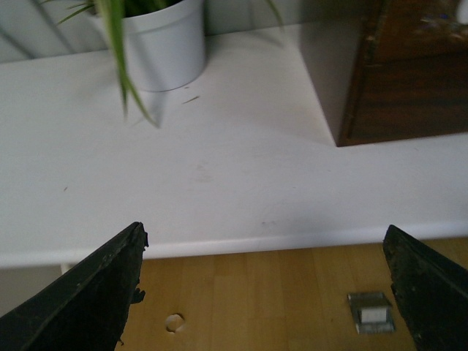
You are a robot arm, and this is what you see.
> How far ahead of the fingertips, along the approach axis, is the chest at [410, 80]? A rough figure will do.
22cm
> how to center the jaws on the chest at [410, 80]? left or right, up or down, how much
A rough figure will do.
17cm to the right and 1cm up
